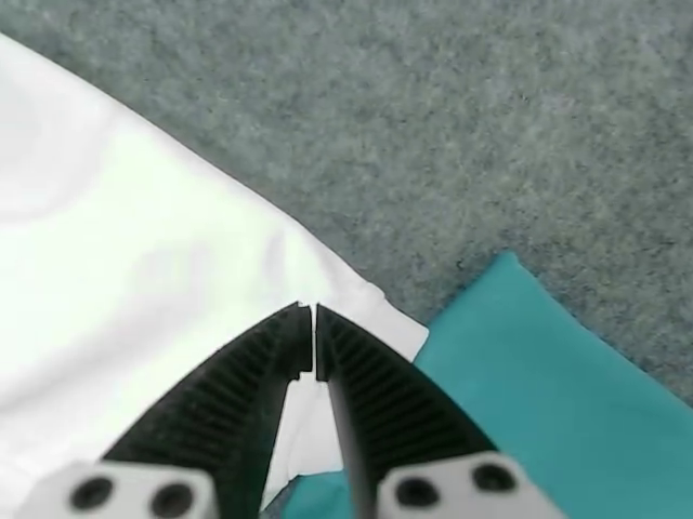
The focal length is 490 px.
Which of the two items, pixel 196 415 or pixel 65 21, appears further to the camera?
pixel 65 21

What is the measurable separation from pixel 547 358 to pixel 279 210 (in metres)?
0.105

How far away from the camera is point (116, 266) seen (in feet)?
0.525

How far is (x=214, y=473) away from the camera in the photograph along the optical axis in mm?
79

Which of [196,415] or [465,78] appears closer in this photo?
[196,415]

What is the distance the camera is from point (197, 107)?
15.0 centimetres

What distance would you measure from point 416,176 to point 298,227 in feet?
0.140

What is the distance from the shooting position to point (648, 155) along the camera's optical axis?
169 millimetres

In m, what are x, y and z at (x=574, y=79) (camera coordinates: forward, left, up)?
(0.160, -0.075, 0.057)

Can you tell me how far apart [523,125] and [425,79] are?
3.7 centimetres

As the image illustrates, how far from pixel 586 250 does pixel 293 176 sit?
107mm

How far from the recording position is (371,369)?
106 millimetres

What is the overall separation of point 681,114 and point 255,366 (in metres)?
0.164

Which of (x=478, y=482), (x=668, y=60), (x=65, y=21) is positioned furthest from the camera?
(x=668, y=60)

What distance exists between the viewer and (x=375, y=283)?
17.2 cm

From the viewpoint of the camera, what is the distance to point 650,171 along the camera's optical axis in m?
0.171

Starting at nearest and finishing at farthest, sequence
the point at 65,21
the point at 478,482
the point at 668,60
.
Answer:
1. the point at 478,482
2. the point at 65,21
3. the point at 668,60

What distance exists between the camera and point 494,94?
15.9cm

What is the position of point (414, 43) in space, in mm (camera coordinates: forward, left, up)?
(152, -22, 65)

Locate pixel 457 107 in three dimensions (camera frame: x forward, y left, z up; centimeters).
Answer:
(15.8, -3.7, 4.7)

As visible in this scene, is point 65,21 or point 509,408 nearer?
point 65,21

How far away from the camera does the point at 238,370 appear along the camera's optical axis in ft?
0.343

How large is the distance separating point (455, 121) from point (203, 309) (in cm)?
10.5
